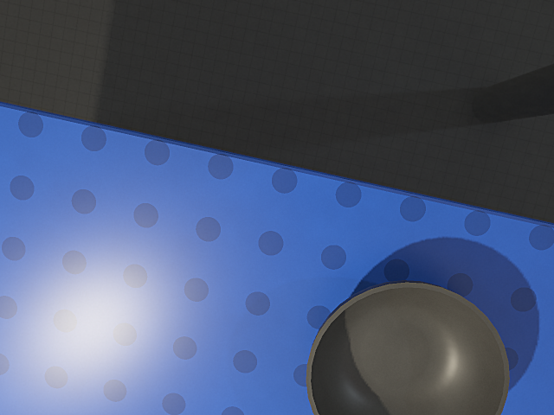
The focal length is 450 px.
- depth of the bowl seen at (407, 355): 0.30m.
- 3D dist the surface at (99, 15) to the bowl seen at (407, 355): 1.15m.
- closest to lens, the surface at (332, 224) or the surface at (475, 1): The surface at (332, 224).
